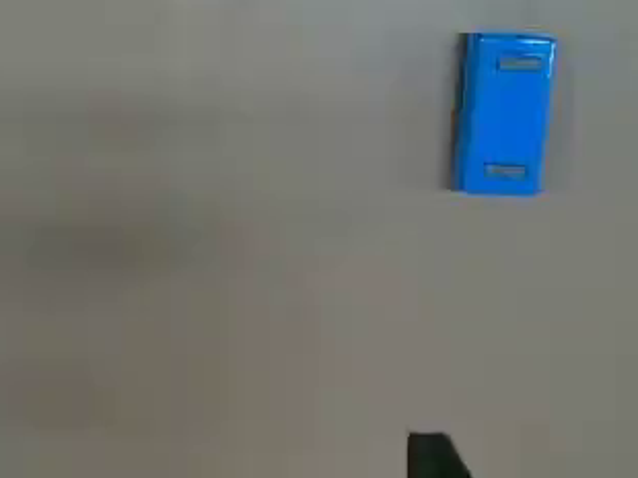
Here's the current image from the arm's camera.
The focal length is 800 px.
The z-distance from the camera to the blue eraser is 21 inches.
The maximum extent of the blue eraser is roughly 4 inches.
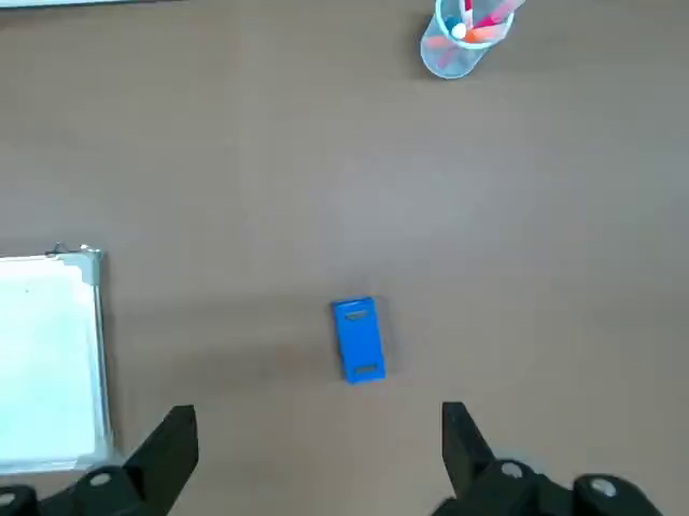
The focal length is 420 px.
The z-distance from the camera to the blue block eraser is 22 inches.
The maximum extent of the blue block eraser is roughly 4 inches.
